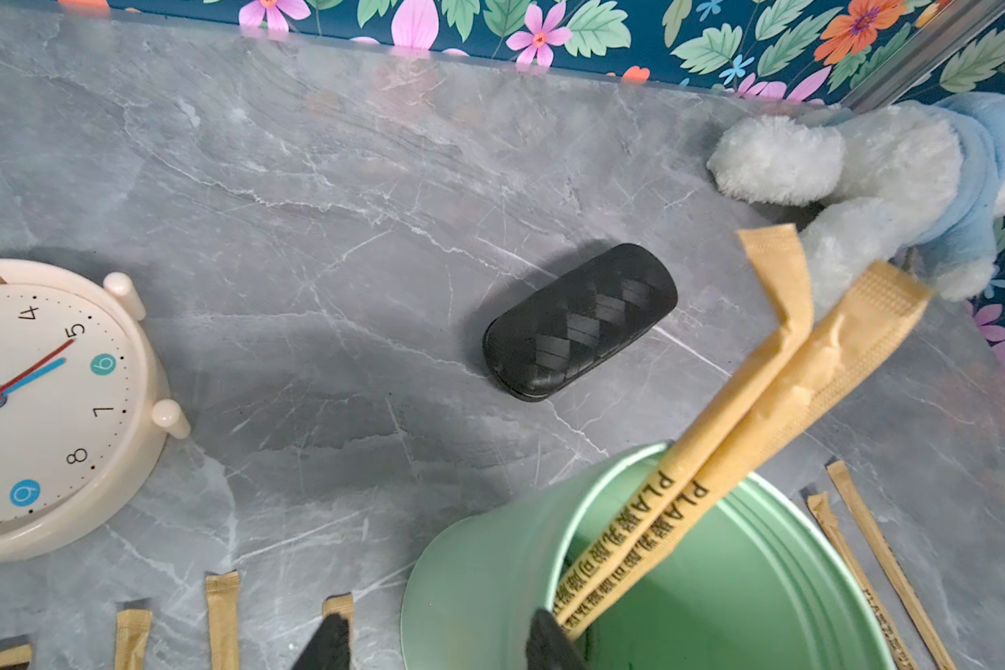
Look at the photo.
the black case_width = 6 cm
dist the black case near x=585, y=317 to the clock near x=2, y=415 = 30 cm
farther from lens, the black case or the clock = the black case
